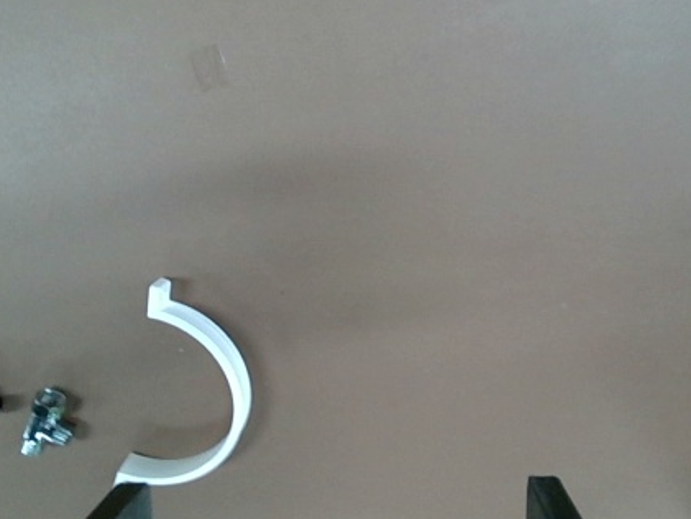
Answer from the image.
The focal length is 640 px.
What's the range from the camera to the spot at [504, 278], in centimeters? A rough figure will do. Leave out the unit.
48
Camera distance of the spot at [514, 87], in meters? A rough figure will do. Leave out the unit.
0.44
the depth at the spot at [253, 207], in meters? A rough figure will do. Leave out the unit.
0.49
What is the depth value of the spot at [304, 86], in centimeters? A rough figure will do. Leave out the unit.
45
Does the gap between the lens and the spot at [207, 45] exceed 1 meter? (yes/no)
no
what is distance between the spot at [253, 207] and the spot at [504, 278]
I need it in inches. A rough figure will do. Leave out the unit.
8
